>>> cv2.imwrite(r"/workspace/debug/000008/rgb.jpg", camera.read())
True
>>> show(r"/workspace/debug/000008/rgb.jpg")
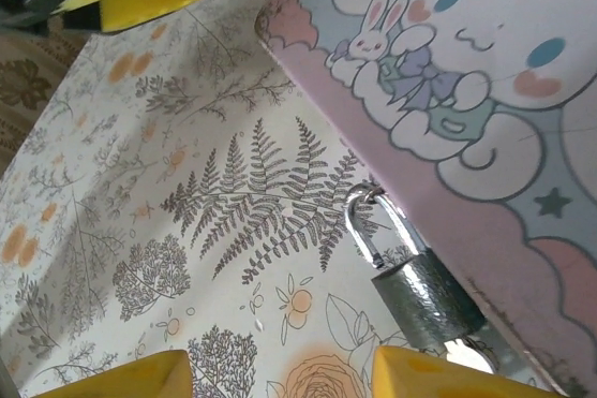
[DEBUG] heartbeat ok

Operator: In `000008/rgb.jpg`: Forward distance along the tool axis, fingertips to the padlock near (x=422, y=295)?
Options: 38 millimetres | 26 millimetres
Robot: 38 millimetres
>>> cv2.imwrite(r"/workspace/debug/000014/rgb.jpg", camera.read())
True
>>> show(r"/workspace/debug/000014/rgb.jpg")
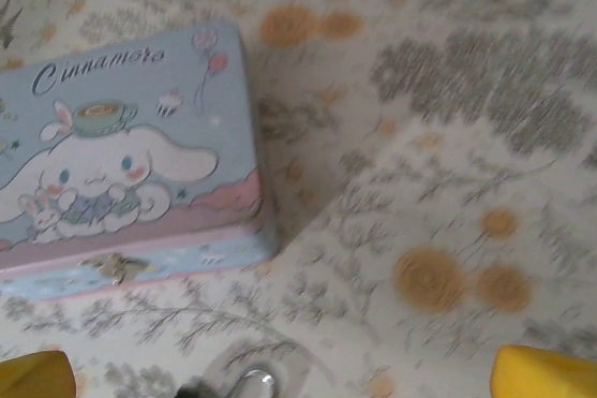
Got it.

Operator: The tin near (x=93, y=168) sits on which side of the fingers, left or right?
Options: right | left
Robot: left
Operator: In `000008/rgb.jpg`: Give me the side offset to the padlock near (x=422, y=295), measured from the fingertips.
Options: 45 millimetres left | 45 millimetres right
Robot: 45 millimetres right
